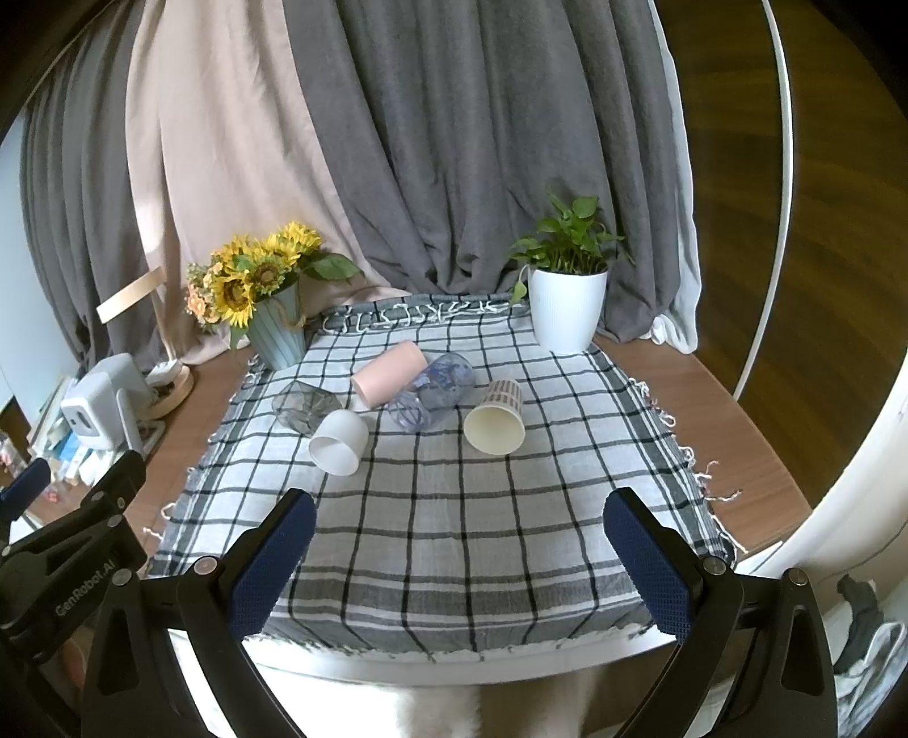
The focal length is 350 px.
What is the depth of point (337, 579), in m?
0.308
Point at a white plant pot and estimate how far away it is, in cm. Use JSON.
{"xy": [566, 303], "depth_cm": 54.0}
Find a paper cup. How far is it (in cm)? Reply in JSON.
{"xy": [493, 426], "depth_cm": 42.5}
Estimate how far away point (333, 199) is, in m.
0.640
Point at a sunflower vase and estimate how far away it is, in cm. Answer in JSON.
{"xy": [276, 339], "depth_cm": 60.5}
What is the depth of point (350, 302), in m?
0.749
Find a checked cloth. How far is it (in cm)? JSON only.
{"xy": [446, 546], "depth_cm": 33.6}
